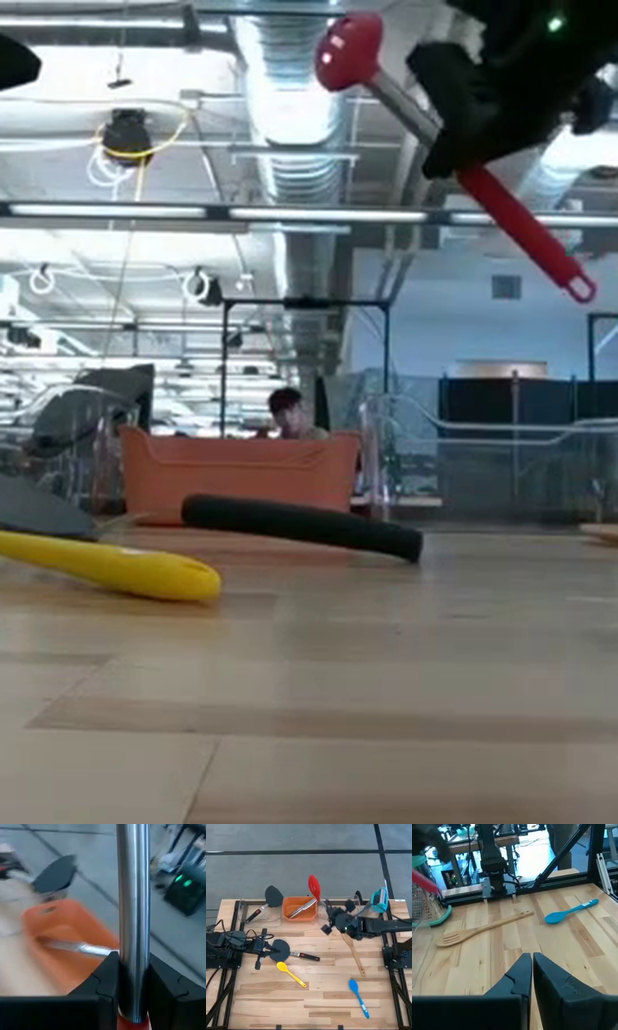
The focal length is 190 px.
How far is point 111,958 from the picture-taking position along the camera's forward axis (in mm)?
93

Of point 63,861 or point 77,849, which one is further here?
point 77,849

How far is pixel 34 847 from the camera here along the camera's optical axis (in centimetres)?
265.4

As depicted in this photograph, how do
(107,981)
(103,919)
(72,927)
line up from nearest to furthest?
1. (107,981)
2. (72,927)
3. (103,919)

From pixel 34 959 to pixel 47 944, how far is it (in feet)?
0.135

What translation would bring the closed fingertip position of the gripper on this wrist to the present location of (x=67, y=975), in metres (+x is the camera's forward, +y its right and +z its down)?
(0.280, -0.090, 0.081)

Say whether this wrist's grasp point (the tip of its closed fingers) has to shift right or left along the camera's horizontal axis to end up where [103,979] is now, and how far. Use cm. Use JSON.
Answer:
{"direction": "left", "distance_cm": 1.7}

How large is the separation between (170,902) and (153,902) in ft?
1.096

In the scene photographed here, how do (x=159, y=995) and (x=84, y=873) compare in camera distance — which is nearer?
(x=159, y=995)

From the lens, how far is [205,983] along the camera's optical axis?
5.853 ft

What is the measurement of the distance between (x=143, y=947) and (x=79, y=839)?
12.162ft

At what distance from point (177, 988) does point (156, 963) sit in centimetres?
2.3

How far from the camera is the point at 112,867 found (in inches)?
118.94

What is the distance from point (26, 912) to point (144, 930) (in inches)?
13.48

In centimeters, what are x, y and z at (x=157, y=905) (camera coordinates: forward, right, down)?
(261.3, 77.0, -31.3)

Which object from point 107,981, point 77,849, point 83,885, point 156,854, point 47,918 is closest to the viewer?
point 107,981

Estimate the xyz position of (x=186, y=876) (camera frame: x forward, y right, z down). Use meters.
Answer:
(2.582, 1.184, -0.720)

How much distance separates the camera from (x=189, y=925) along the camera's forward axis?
8.213ft

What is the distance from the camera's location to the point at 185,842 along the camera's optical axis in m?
3.360

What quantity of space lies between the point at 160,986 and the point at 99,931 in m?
0.354

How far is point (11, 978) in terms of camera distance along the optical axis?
35.1cm

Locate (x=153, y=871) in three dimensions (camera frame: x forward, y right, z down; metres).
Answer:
(3.461, 0.944, -1.037)

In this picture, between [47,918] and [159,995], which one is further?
[47,918]

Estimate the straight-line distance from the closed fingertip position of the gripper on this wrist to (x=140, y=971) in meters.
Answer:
0.025

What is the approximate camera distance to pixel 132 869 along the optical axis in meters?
0.076

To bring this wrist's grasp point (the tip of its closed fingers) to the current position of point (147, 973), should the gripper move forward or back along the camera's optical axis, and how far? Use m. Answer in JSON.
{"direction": "back", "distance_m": 0.025}

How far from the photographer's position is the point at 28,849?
2.551 metres
